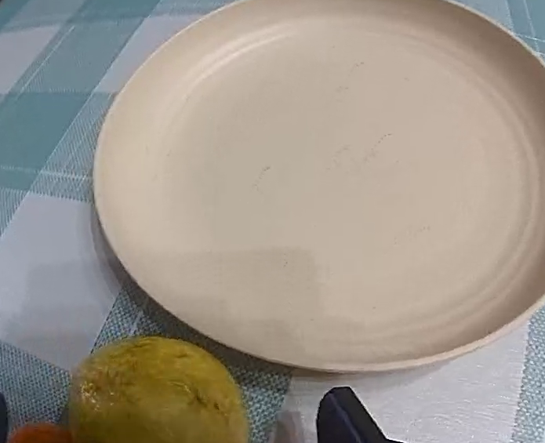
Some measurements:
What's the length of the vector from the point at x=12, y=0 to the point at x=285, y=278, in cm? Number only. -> 39.9
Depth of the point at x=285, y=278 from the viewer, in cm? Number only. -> 16.7
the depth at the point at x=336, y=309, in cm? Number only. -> 15.8
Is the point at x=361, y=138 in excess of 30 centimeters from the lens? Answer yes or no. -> no
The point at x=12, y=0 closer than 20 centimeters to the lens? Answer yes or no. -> no
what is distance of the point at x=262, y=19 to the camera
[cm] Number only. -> 23.5
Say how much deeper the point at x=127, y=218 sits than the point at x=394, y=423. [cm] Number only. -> 3.6
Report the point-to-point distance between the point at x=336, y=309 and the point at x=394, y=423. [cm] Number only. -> 4.2
